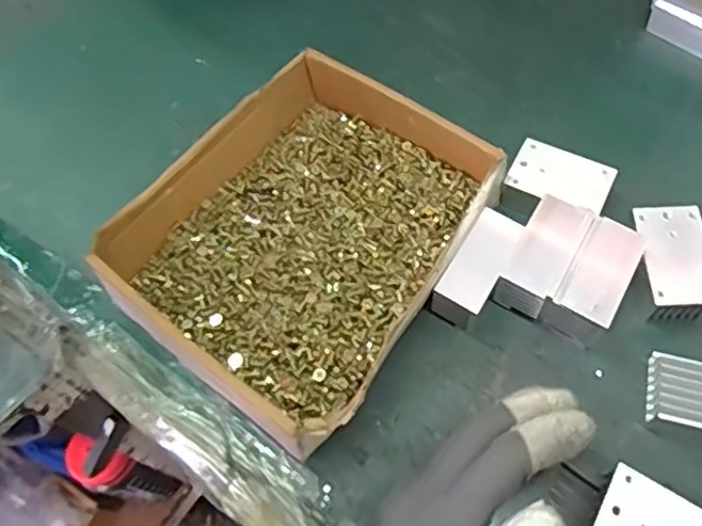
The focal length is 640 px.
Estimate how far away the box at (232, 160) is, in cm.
42.1
